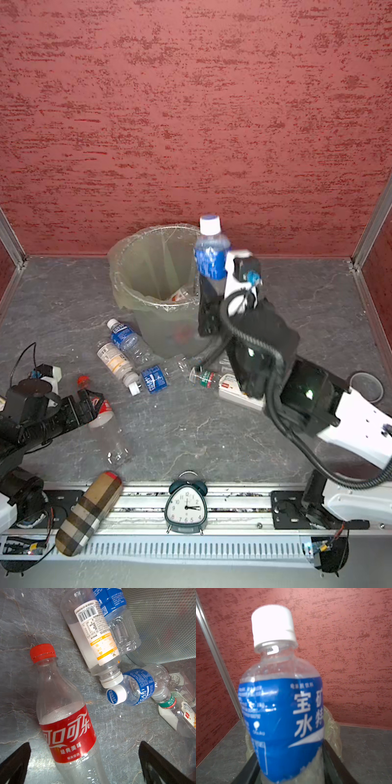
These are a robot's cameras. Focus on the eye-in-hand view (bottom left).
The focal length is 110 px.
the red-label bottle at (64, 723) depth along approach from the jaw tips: 3 cm
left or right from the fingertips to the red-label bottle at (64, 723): left
